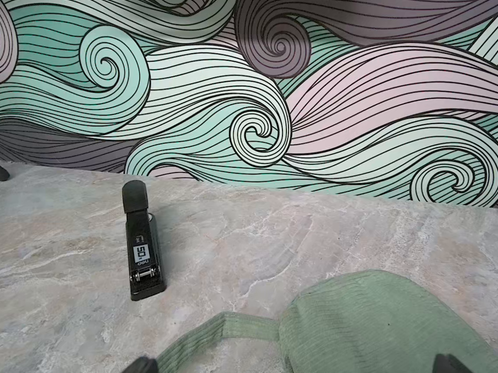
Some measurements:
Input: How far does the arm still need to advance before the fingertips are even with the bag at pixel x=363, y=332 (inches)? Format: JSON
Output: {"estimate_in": 3.9}
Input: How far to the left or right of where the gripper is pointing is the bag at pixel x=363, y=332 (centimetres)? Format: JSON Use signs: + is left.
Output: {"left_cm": -6.0}
